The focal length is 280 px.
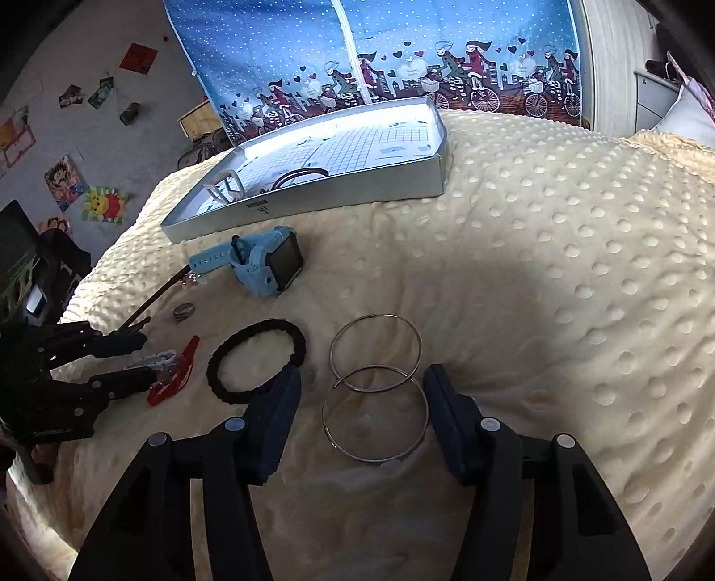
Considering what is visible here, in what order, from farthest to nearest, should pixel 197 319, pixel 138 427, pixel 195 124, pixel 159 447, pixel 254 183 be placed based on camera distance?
1. pixel 195 124
2. pixel 254 183
3. pixel 197 319
4. pixel 138 427
5. pixel 159 447

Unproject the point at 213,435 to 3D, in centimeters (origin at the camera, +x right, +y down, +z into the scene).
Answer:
(-4.2, 3.9, 6.4)

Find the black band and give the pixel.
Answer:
[255, 362]

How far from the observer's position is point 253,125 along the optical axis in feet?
3.25

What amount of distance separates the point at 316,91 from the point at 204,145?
73.1 centimetres

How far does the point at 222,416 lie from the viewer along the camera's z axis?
117 millimetres

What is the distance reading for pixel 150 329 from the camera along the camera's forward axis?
0.626 ft

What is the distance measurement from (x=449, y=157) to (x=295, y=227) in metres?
0.16

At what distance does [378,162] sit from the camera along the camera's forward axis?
0.857 feet

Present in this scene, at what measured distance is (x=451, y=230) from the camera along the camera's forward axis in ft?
0.59

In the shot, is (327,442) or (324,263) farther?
(324,263)

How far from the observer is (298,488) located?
8.9 cm

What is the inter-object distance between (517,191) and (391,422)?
7.17 inches

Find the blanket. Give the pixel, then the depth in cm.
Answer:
(559, 291), 11.6 cm

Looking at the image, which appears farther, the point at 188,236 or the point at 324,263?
the point at 188,236

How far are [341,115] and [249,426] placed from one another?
0.44m

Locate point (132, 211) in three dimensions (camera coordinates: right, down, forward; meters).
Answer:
(-1.797, -0.713, 1.537)

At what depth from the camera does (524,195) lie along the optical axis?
0.540 feet

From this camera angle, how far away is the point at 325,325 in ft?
0.49
